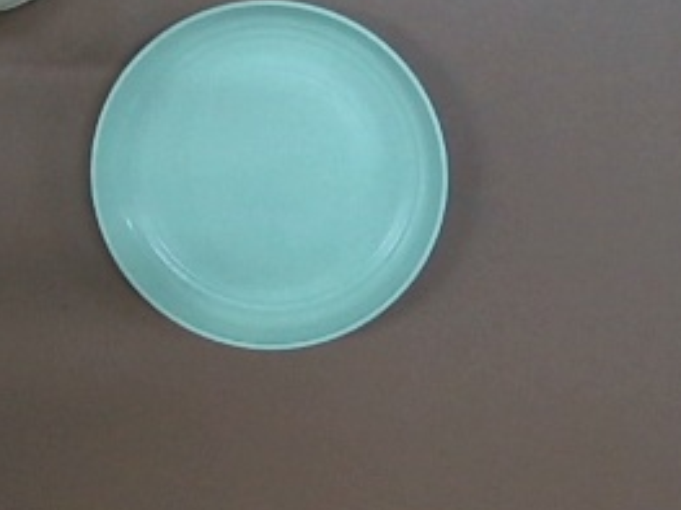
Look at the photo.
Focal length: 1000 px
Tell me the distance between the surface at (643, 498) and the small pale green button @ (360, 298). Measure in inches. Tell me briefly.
There isn't a small pale green button in this view.

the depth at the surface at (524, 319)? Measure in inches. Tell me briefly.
23.6 inches.

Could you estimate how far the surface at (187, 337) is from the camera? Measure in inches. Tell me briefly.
The surface at (187, 337) sits about 23.7 inches away.

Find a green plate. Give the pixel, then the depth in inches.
(273, 174), 22.3 inches

